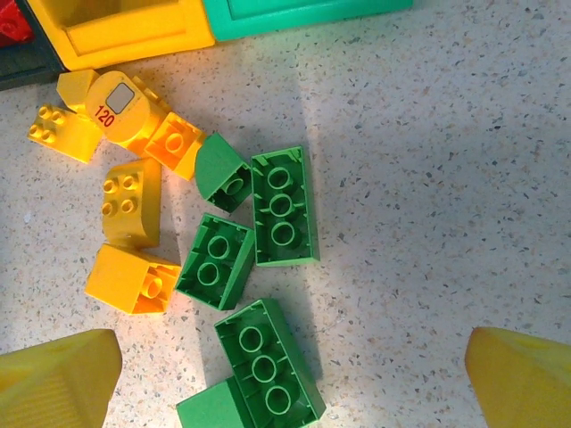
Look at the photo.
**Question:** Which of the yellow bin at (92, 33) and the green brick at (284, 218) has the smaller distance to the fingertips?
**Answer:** Should be the green brick.

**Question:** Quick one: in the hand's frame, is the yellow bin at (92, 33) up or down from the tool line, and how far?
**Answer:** It's 8.1 centimeters up in the gripper's frame.

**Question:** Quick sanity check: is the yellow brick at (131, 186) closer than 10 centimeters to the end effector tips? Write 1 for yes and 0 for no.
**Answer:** 0

